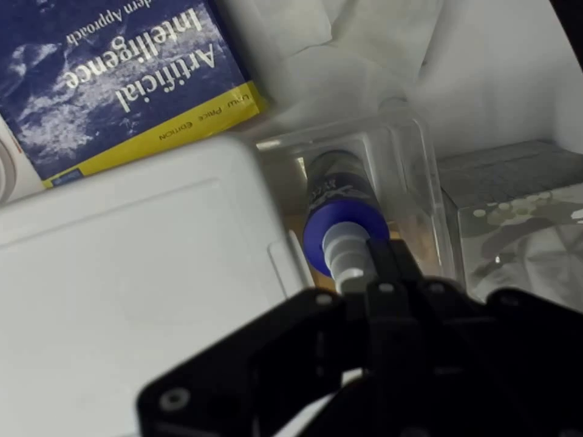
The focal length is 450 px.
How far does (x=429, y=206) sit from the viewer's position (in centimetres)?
29.6

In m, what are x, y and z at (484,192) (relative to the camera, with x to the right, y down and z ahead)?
(0.124, -0.017, 0.284)

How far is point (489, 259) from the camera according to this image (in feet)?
0.912

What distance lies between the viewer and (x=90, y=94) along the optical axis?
1.074ft

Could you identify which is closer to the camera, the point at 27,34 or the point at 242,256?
the point at 242,256

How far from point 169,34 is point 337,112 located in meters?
0.143

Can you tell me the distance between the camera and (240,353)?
9.9 centimetres

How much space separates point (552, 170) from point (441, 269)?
9.9 cm

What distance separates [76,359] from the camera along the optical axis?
0.301 metres

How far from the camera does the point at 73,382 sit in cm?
30.6

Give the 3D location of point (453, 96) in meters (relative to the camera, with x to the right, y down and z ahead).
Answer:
(0.136, -0.103, 0.373)

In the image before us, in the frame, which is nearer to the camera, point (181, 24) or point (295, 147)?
point (181, 24)

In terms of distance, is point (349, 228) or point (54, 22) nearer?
point (349, 228)

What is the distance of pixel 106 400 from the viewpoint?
31.0 cm

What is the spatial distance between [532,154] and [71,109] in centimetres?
34.8

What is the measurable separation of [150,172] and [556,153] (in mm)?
290

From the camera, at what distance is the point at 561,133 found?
1.253 feet

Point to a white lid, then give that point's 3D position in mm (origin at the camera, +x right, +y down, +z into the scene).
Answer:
[93,291], at (-126, 47, 287)
